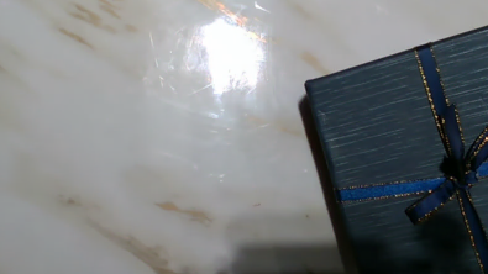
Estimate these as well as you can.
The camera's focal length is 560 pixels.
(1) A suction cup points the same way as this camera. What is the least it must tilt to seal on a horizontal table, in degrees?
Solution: 1°.
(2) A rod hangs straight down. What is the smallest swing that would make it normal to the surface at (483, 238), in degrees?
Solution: 14°.
